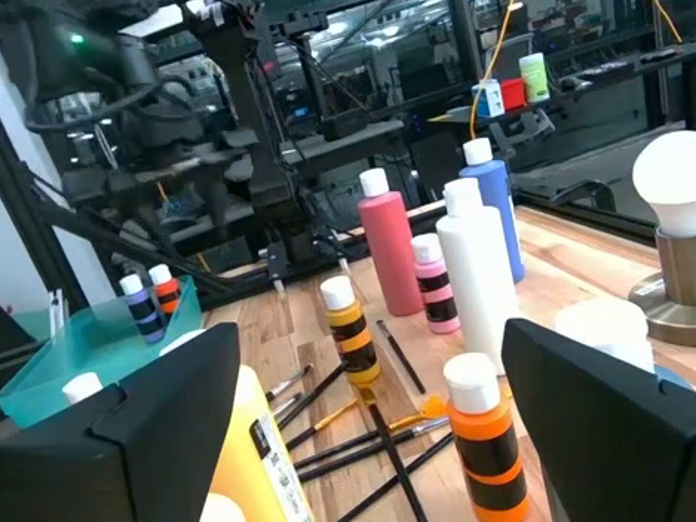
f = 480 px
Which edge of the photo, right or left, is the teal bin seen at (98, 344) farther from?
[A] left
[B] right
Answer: B
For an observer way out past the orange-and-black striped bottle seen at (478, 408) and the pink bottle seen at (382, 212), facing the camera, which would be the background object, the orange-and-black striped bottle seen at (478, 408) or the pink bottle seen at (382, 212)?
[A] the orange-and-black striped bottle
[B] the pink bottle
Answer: A
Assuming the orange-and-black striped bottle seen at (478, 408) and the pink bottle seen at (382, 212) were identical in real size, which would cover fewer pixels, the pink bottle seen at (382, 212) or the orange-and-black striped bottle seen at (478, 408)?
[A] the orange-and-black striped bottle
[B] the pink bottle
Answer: B
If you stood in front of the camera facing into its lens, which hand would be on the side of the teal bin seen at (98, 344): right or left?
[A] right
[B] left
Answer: A
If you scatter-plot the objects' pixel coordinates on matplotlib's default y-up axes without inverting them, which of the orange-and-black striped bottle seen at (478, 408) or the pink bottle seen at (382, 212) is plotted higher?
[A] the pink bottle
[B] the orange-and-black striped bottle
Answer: B
